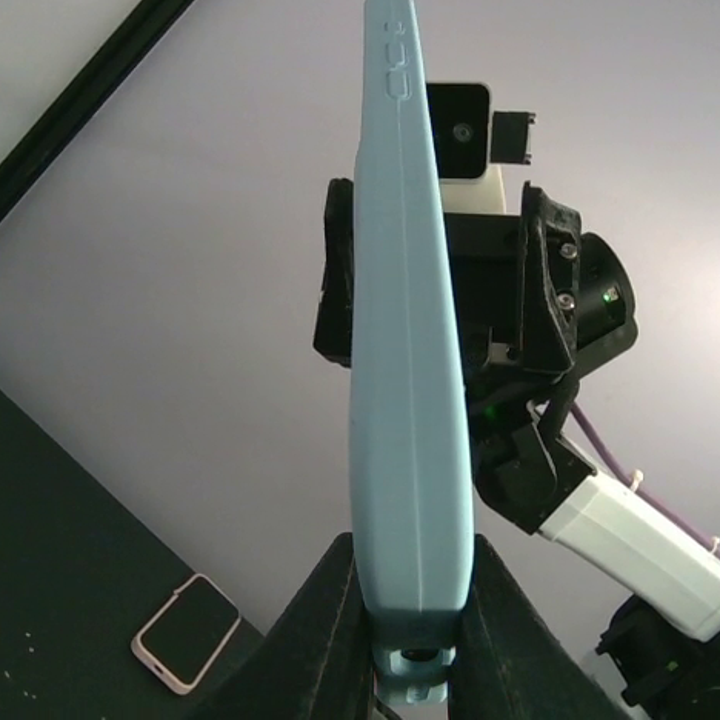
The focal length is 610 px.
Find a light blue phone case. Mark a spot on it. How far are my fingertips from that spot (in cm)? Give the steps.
Where the fingertips would meet: at (413, 563), depth: about 9.6 cm
Light blue phone case: at (408, 366), depth: about 7.7 cm
Ahead = object depth - fingertip depth = 7.7 - 9.6 = -1.9 cm
Right of the fingertips: about -0.1 cm
Down from the fingertips: about -3.2 cm
Distance = sqrt(ahead^2 + right^2 + down^2) = sqrt((-1.9)^2 + (-0.1)^2 + (-3.2)^2) = 3.7 cm
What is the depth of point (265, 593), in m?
0.800
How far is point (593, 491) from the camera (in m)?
0.362
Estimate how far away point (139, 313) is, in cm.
75.6
